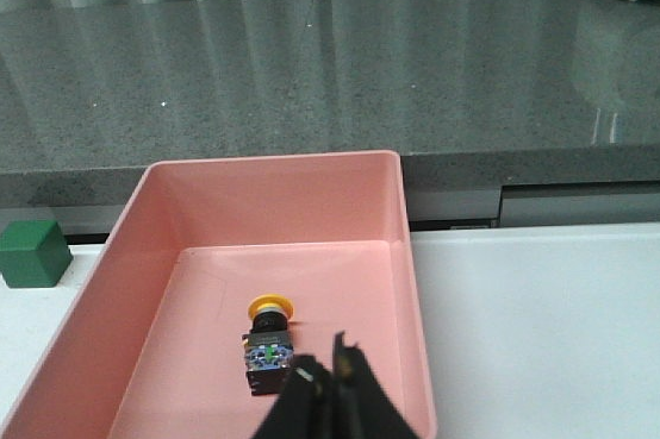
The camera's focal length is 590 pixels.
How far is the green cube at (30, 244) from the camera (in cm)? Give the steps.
Actual size ≈ 6.6 cm
Opposite edges: (30, 220), (30, 287)
Size in pixels = 287 - 220 = 67 px
Distance = focal length × actual size / size in pixels = 590 × 6.6 / 67 = 58.1 cm
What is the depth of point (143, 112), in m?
0.67
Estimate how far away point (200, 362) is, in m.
0.48
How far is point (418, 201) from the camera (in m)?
0.60
